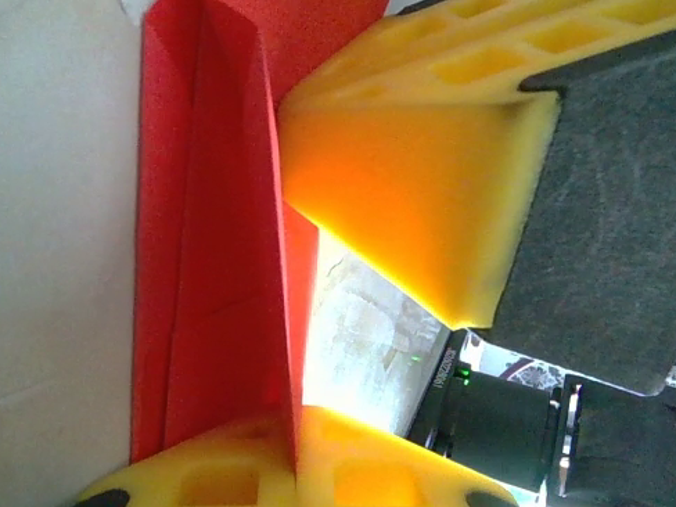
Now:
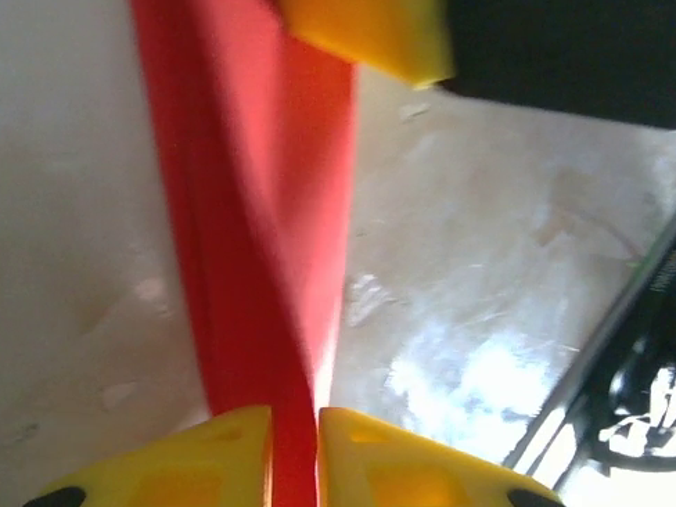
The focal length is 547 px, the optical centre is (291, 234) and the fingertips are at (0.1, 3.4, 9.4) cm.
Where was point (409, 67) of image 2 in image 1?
[456, 310]
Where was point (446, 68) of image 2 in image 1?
[486, 320]
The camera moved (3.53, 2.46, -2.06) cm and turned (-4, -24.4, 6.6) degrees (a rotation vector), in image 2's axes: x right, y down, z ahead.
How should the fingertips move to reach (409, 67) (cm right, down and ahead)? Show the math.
Same point in image 1: (456, 310)
Lens distortion: small
Without the rotation = (456, 310) rotated by (4, 24.4, -6.6) degrees = (775, 246)
Disparity in x = 775 - 409 = 366 px
Pixels from centre = 775 - 291 = 484 px
Depth = (focal length · move right - pixels from centre · move ahead) / disparity = (547 · 3.53 - 484 · (-2.06)) / 366 = (1930.91 - (-997.04)) / 366 = 2927.95 / 366 = 8.0 cm
Right of the camera = (x - centre x) · depth / focal length = (409 - 291) · 8.0 / 547 = 1.7 cm
Down from the camera = (y - centre y) · depth / focal length = (67 - 234) · 8.0 / 547 = -2.4 cm
From the fingertips = (right, down, depth) - fingertips = (1.7, -2.4, 8.0) - (0.1, 3.4, 9.4) = (1.6, -5.8, -1.4) cm
Between the fingers? no
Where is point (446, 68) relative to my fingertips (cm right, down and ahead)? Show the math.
Same point in image 1: (486, 320)
Lens distortion: small
Without the rotation = (486, 320) rotated by (4, 24.4, -6.6) degrees = (826, 255)
Disparity in x = 826 - 446 = 380 px
Pixels from centre = 826 - 291 = 535 px
Depth = (focal length · move right - pixels from centre · move ahead) / disparity = (547 · 3.53 - 535 · (-2.06)) / 380 = (1930.91 - (-1102.1)) / 380 = 3033.01 / 380 = 8.0 cm
Right of the camera = (x - centre x) · depth / focal length = (446 - 291) · 8.0 / 547 = 2.3 cm
Down from the camera = (y - centre y) · depth / focal length = (68 - 234) · 8.0 / 547 = -2.4 cm
From the fingertips = (right, down, depth) - fingertips = (2.3, -2.4, 8.0) - (0.1, 3.4, 9.4) = (2.2, -5.8, -1.4) cm
Between the fingers? no
